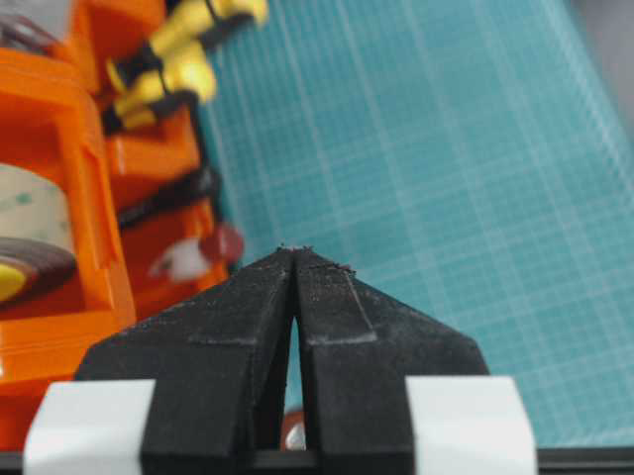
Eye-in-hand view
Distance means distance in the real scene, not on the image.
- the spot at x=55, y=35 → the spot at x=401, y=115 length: 282mm
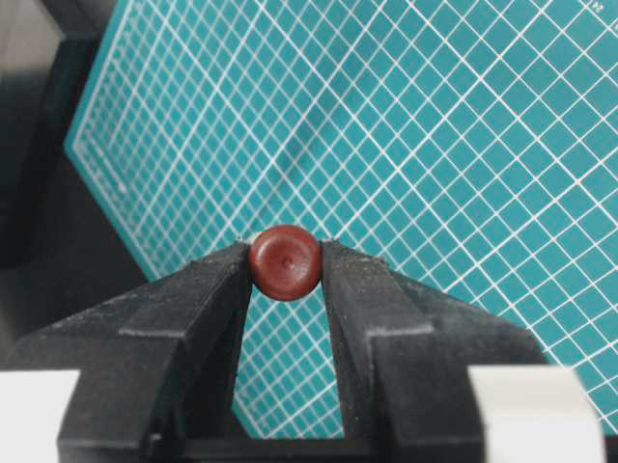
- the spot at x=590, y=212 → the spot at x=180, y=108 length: 221mm
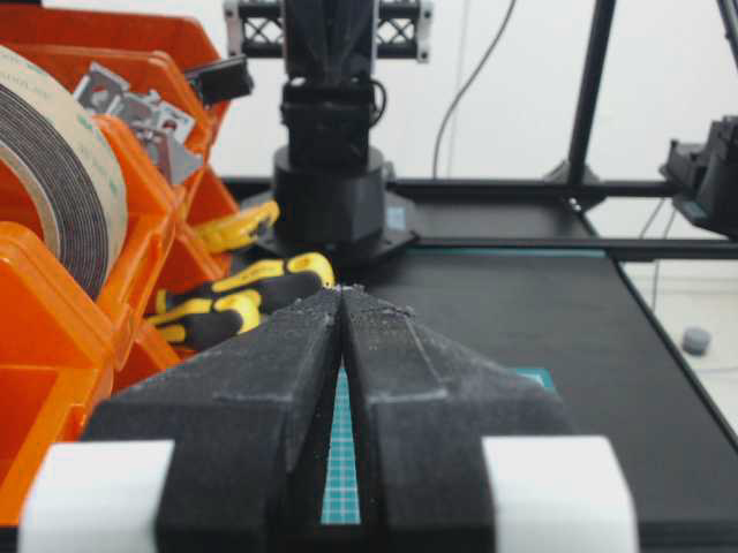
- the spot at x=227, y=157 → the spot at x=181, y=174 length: 1858mm
